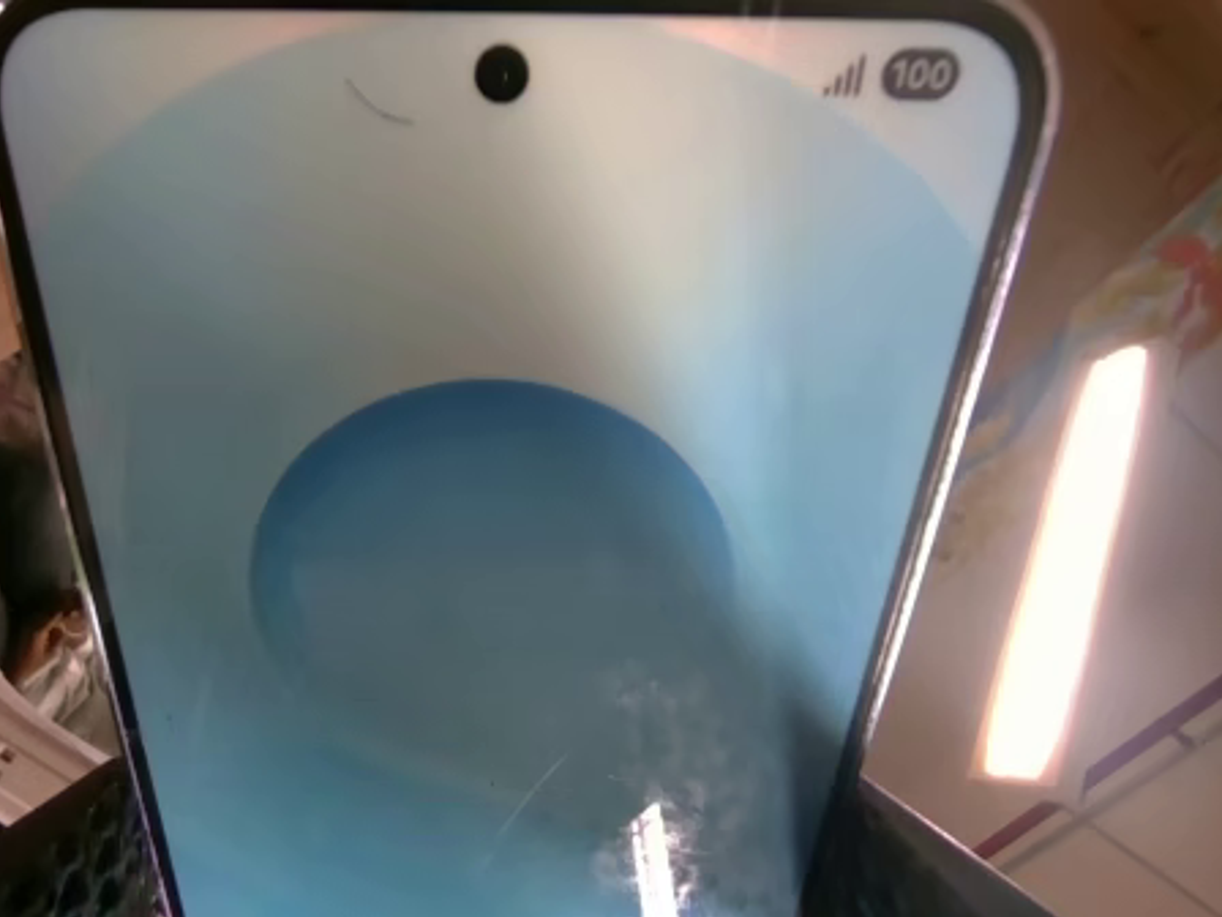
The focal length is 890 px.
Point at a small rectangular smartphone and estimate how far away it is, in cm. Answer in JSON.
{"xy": [505, 282], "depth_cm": 6.5}
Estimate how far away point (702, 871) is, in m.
0.088
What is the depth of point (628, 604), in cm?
7.7
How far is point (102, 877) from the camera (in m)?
0.081
